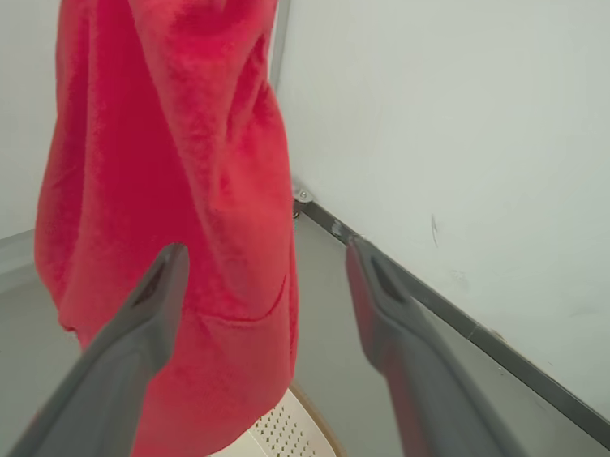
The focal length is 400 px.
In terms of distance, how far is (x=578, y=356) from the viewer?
2.278 feet

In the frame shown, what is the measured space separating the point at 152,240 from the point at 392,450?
0.620m

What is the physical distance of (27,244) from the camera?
0.713 m

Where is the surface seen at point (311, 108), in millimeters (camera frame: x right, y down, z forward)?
(12, -276, 928)

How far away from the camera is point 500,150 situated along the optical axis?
26.81 inches

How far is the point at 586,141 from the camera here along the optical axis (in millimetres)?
598

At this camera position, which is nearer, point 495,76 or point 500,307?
point 495,76

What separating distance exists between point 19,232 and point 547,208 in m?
0.916

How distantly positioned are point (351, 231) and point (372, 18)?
437mm

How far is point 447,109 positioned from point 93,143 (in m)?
0.697

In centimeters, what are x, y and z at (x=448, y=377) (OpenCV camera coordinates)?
(2.5, 2.6, 7.3)

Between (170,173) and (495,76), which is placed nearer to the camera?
(170,173)

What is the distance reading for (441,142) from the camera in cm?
74.6

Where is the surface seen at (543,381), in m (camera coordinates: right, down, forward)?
(0.415, 0.267, 0.746)

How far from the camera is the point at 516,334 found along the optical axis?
2.498 feet

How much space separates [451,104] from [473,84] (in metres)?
0.046

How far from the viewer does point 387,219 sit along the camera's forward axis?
882 mm

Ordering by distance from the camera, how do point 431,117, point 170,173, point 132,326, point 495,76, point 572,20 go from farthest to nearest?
point 431,117, point 495,76, point 572,20, point 170,173, point 132,326

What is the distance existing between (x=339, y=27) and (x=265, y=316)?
80.3cm

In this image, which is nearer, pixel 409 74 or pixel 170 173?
pixel 170 173

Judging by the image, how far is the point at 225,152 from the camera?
0.342 feet

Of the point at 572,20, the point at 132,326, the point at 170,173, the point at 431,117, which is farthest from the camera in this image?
the point at 431,117

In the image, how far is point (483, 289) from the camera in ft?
2.551
